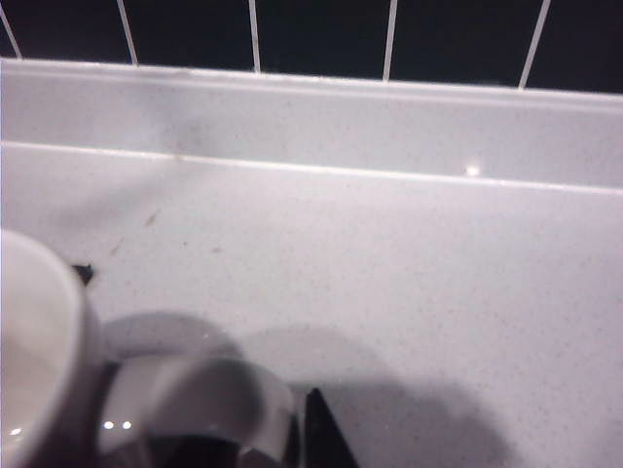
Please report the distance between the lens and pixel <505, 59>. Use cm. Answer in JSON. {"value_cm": 25.1}
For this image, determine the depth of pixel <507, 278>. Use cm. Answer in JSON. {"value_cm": 21.8}
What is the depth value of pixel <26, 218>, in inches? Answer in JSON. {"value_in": 9.8}
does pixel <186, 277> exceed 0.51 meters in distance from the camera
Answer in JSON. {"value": false}
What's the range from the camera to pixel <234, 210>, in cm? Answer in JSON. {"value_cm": 25.8}
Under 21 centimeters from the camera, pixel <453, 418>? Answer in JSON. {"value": true}
